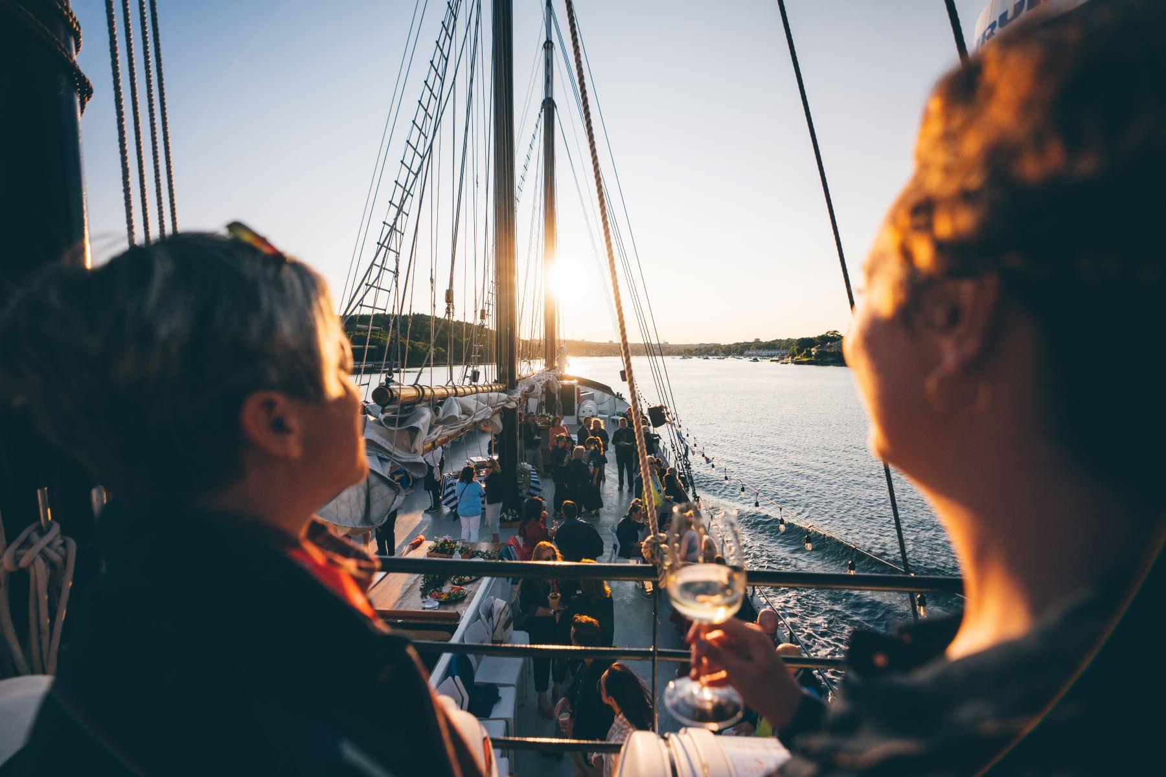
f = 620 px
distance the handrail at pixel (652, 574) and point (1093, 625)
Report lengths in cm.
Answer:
about 67.4 centimeters
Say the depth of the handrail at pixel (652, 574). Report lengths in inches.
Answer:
about 41.0 inches
